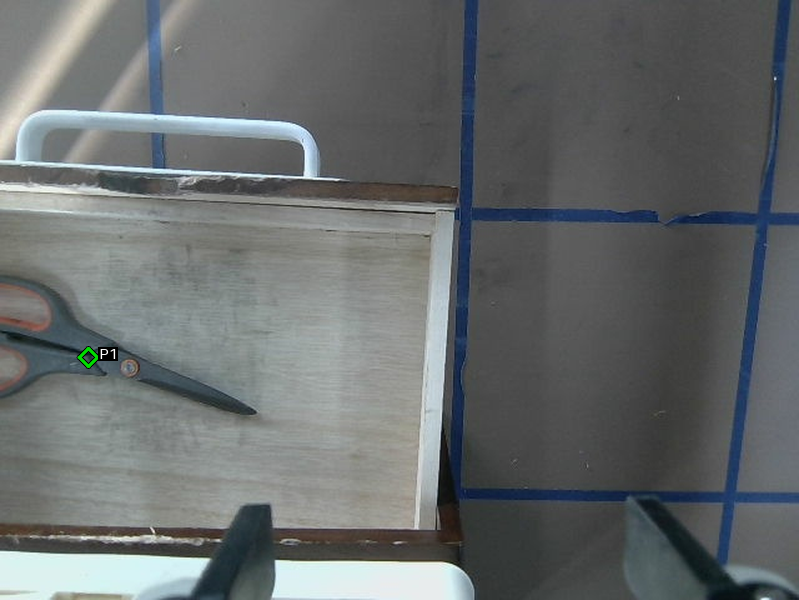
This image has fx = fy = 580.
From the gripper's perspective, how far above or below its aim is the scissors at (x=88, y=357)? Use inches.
0.2 in up
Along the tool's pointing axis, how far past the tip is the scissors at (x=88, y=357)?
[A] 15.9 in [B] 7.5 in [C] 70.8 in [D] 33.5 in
B
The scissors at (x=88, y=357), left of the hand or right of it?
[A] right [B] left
B
